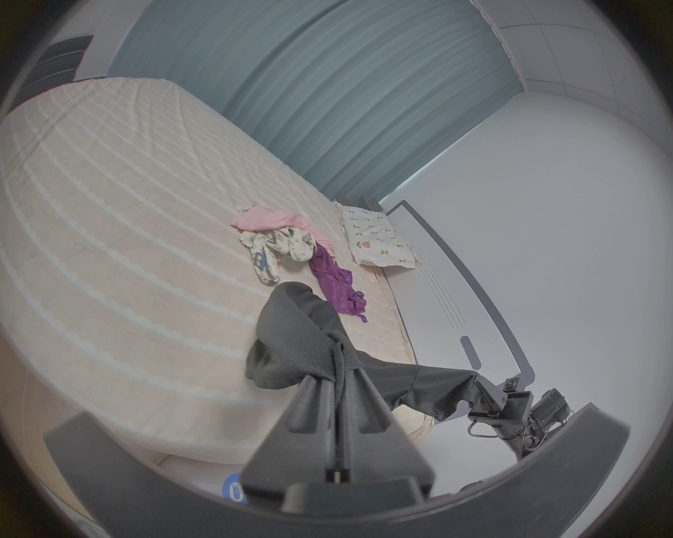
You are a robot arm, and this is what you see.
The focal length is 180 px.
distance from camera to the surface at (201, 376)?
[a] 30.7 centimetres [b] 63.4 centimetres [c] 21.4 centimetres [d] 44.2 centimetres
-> c
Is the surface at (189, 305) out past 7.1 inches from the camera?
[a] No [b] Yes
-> b
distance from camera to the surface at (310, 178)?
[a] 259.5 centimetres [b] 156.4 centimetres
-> b
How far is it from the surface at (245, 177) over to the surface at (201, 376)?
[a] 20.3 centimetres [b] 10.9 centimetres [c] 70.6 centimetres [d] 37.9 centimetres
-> c
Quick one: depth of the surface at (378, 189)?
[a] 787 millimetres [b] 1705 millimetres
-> b
